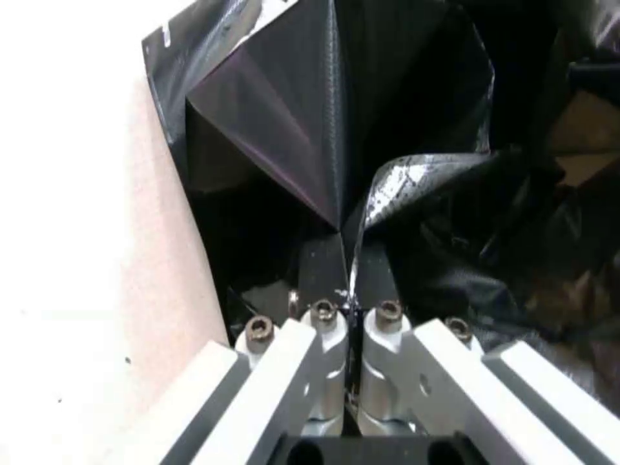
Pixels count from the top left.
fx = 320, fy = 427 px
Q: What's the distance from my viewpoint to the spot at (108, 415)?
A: ~20.1 cm.
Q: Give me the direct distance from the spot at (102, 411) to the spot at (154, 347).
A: ~4.1 cm.
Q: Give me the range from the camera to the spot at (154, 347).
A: ~21.8 cm.
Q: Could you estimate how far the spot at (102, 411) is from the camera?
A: ~20.0 cm.
